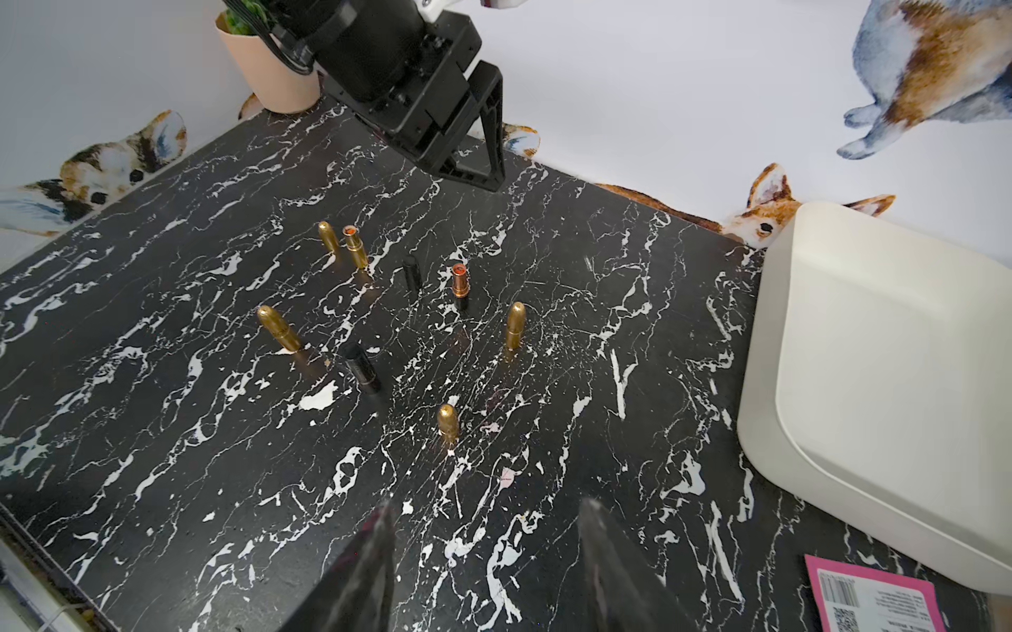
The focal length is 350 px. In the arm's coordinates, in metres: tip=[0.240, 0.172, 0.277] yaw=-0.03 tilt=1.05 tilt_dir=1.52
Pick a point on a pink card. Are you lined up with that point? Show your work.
Pink card: at (869, 600)
Going straight down, the gripper lands at: (484, 557)
Gap right in the picture ≈ 0.339 m
Gap up in the picture ≈ -0.027 m
Picture right, in the arm's axes = (cos(yaw), sin(yaw)) = (cos(-0.03), sin(-0.03)) = (1.000, -0.030)
Picture up, in the arm's axes = (-sin(yaw), cos(yaw)) = (0.030, 1.000)
Move = gap right * picture right + gap up * picture up = 0.339 * (1.000, -0.030) + (-0.027) * (0.030, 1.000) = (0.338, -0.037) m
Target = tip + move = (0.240, 0.172) + (0.338, -0.037) = (0.578, 0.135) m
Distance to move = sqrt(0.338^2 + (-0.037)^2) = 0.340 m
Lined up (within 0.02 m)? 0.340 >= 0.02, so no
